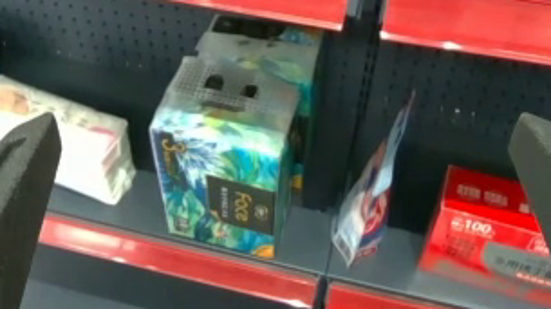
Query: need width of the teal box at pixel (x=219, y=129)
1. 25 in 2. 6 in 3. 12 in 4. 54 in
Result: 2.
Query: the depth at the red box at pixel (x=485, y=237)?
1. 15 in 2. 24 in
Result: 2.
